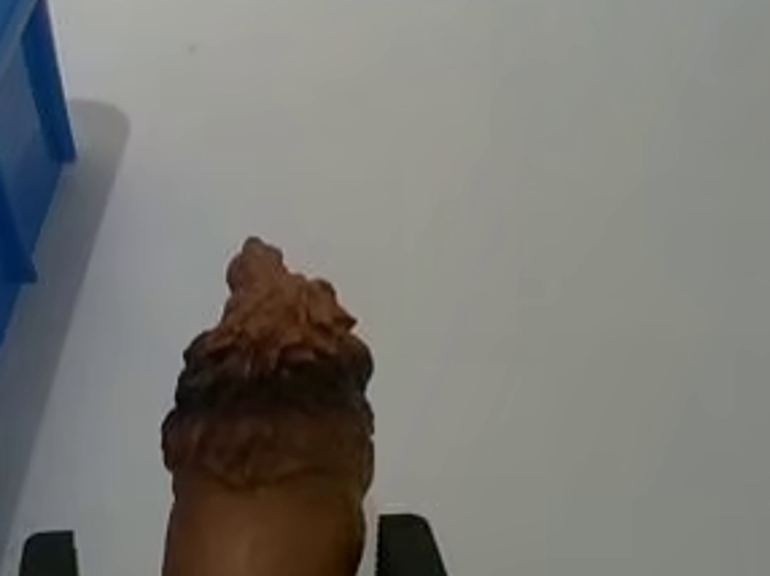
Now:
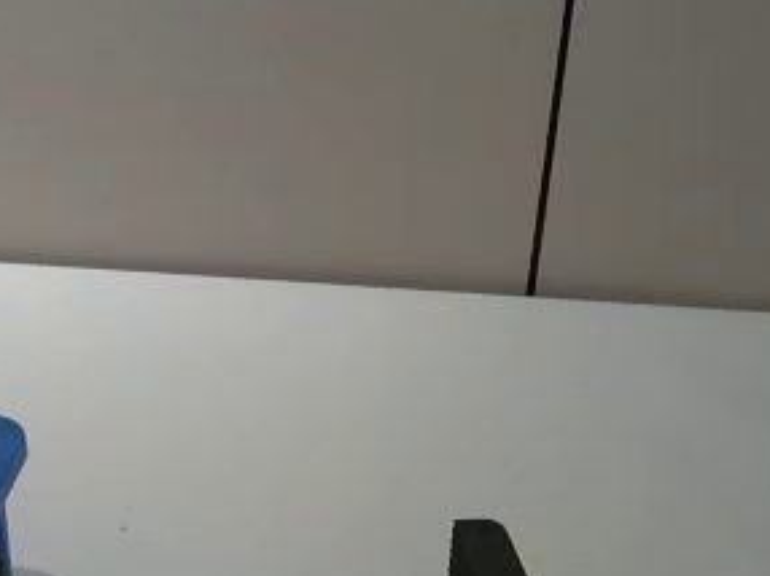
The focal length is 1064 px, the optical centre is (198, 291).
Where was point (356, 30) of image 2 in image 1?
out of view
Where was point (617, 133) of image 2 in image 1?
out of view
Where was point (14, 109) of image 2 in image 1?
out of view
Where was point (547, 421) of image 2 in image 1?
out of view
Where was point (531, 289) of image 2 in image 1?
out of view
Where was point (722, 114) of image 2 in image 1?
out of view
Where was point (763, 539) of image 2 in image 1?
out of view
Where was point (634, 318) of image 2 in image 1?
out of view
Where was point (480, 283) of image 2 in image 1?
out of view
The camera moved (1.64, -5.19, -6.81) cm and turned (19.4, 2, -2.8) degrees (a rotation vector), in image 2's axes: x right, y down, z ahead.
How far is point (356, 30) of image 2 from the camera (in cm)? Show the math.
In image 1: out of view, so can't triangulate
Depth by eye ≈ 52.3 cm
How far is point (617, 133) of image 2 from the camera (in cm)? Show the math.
In image 1: out of view, so can't triangulate
Depth by eye ≈ 52.1 cm
